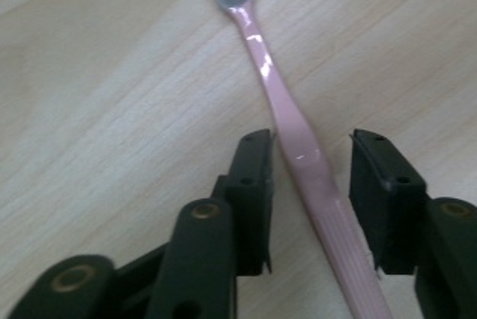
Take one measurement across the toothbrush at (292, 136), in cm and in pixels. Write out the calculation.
True size ~ 1.2 cm
Edge pixels: (281, 141), (312, 128)
Size in pixels = sqrt((312 - 281)**2 + (141 - 128)**2) = 34 px
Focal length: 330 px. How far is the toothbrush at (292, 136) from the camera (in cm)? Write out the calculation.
Distance from the camera = focal length * true size / size in pixels = 330 * 1.2 / 34 = 11.6 cm
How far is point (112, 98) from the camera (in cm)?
11.0
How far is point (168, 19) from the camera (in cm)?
11.1
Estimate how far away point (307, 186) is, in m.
0.117
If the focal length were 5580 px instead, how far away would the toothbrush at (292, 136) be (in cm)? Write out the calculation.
Distance from the camera = focal length * true size / size in pixels = 5580 * 1.2 / 34 = 196.9 cm
